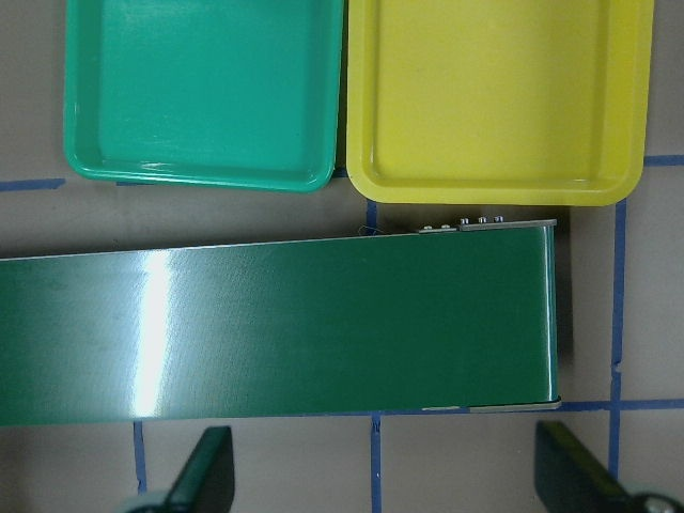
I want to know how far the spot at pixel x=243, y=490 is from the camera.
Approximately 20 in

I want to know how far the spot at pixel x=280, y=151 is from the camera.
Approximately 19 in

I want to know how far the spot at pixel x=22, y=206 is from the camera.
Approximately 19 in

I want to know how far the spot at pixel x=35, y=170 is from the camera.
Approximately 19 in

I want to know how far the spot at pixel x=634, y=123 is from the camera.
Approximately 17 in

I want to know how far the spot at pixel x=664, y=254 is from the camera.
Approximately 19 in

